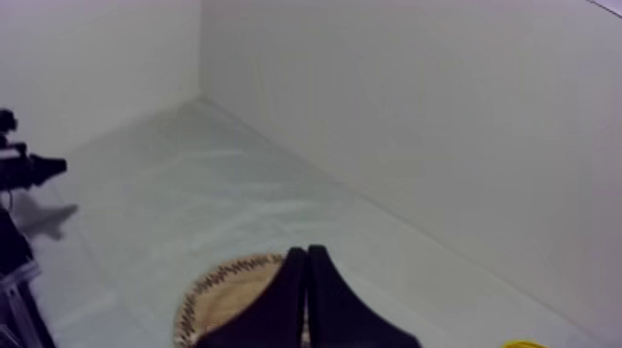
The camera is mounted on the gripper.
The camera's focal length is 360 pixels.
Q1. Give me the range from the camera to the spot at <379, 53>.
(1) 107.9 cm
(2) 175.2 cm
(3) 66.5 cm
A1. 3

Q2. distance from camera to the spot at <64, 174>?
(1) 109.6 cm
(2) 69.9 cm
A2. 2

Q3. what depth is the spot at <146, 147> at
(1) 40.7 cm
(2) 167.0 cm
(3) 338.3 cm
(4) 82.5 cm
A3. 4

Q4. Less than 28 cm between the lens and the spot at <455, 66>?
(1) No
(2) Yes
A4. 1

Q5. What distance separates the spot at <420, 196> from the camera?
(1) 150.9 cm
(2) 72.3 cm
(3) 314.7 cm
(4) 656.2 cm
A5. 2

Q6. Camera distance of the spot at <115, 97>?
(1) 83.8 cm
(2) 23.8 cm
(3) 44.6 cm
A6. 1

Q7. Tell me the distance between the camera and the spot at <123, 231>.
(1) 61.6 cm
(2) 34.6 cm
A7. 1

